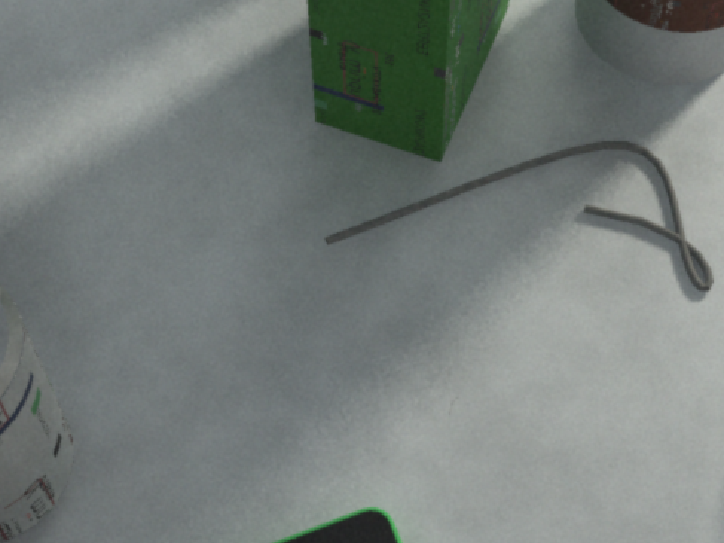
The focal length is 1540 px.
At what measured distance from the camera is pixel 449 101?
679 mm

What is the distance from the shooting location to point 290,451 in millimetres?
639

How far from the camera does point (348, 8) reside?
63.6 cm

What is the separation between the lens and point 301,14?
75.1 centimetres

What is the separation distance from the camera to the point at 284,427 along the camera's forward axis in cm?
64.5

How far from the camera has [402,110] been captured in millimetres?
684

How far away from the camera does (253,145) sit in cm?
71.4

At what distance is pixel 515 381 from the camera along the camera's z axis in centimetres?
65.3

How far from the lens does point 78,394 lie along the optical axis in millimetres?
654
